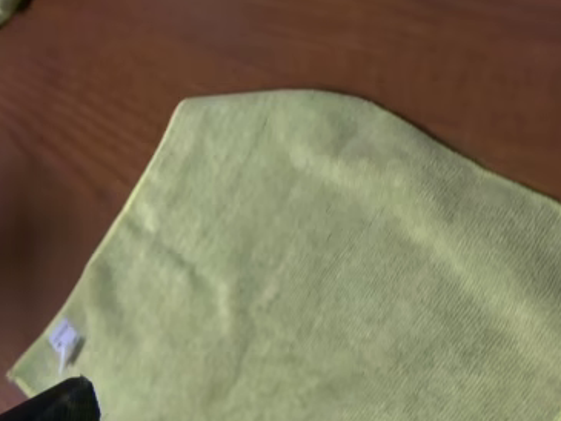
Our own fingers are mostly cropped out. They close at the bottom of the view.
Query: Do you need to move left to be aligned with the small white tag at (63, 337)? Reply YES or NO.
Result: YES
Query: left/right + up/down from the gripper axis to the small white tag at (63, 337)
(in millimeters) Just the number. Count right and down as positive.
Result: -199, 149
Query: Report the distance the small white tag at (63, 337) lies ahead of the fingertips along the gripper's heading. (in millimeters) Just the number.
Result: 225
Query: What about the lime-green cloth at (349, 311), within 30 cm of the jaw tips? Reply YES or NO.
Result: YES
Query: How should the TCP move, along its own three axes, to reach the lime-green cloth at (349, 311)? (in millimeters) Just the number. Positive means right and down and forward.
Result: 8, 87, 169
